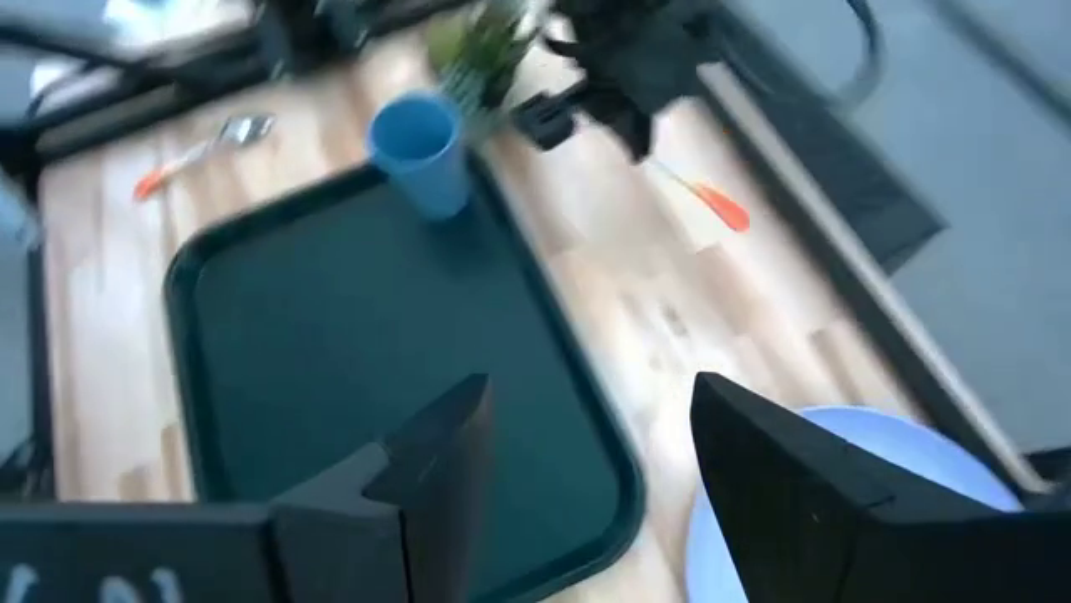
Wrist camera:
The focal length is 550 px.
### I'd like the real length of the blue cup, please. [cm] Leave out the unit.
11.7

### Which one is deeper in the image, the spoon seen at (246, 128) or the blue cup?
spoon

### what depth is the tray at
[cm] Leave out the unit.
53.7

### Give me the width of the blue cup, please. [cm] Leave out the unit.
7.8

